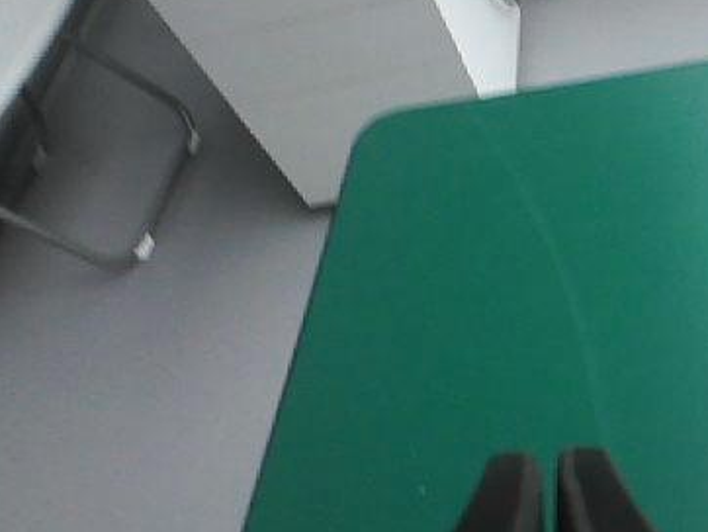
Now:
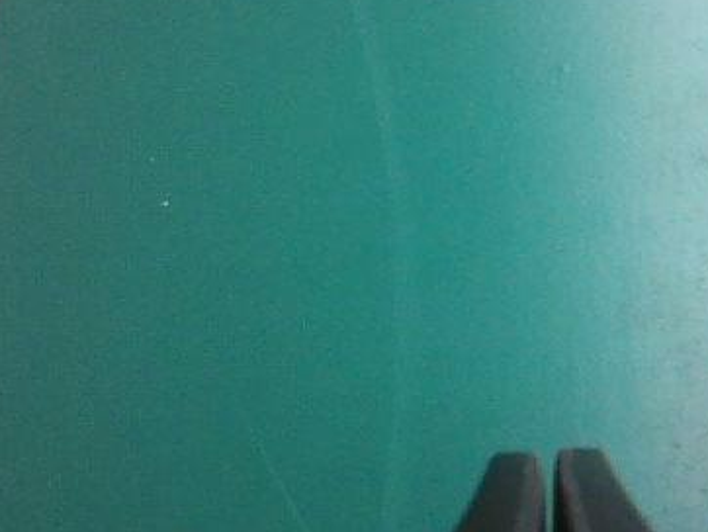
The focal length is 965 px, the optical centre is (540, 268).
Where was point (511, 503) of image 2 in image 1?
on the gripper
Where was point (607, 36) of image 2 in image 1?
out of view
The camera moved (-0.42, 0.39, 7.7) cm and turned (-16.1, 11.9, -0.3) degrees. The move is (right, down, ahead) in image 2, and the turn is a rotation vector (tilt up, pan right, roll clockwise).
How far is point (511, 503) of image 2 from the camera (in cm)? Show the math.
Same point in image 1: it moves with the camera, so can't triangulate
Depth ≈ 10.0 cm
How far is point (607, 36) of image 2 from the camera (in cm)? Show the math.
Same point in image 1: out of view, so can't triangulate
Depth ≈ 39.5 cm
